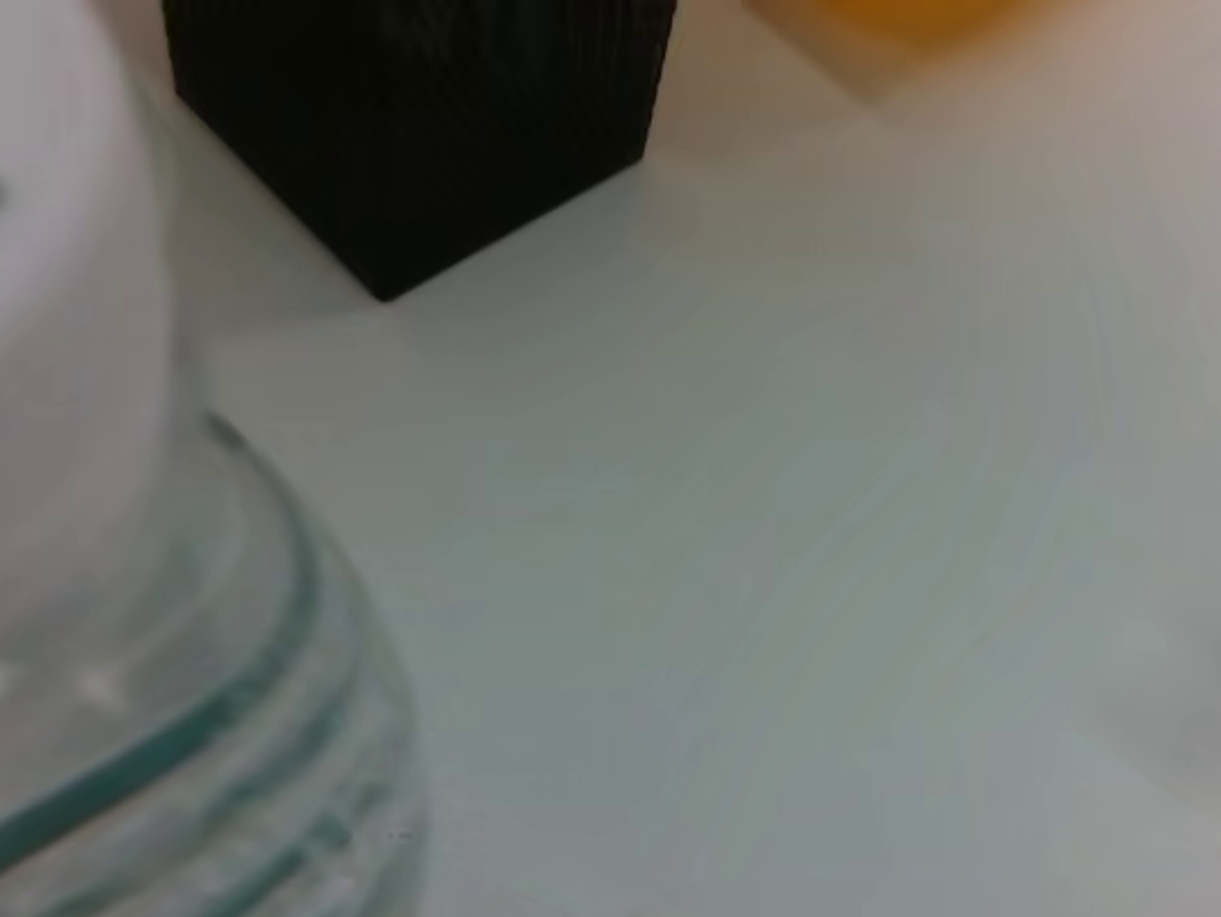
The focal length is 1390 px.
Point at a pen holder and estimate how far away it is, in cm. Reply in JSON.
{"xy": [424, 115], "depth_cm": 24.0}
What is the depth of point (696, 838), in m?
0.229
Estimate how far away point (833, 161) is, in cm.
31.1
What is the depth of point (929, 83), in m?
0.328
